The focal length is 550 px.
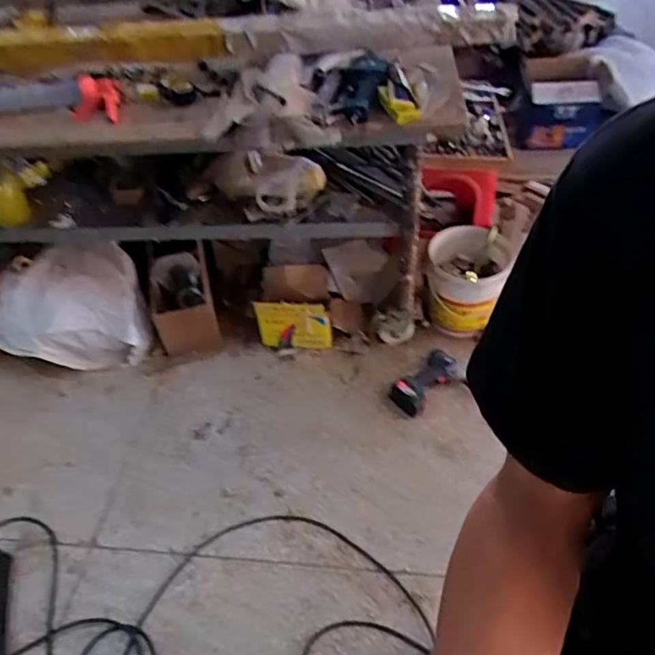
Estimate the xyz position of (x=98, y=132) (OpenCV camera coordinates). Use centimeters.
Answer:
(-58.1, -49.4, 138.4)

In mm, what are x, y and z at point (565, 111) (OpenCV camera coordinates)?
(1109, -1004, 2536)

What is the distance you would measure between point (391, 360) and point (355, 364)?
4.88 inches

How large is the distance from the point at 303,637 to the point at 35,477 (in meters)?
0.940

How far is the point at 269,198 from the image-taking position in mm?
1566

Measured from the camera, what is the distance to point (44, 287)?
71.33 inches

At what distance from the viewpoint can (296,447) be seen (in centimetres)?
168.3

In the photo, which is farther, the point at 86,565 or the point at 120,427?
the point at 120,427

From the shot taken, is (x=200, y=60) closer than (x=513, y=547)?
No

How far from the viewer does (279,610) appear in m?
1.361

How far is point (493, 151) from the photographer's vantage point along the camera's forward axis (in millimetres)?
1755

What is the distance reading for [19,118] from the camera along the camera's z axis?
1436mm

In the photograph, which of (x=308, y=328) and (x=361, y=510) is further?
(x=308, y=328)

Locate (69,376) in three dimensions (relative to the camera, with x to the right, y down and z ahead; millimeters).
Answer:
(-898, 170, 1901)

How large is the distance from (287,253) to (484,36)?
110.0 cm

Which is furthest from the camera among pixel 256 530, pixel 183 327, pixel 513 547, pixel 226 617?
pixel 183 327

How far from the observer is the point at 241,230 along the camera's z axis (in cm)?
167.0

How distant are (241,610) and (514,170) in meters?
1.913

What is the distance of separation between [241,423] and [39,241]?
88.3 cm

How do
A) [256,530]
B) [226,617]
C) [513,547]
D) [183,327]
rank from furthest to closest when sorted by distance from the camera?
[183,327] > [256,530] > [226,617] > [513,547]

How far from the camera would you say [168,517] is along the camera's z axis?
1.542 m

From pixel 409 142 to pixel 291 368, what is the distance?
878 mm

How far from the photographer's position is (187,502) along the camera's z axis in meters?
1.569
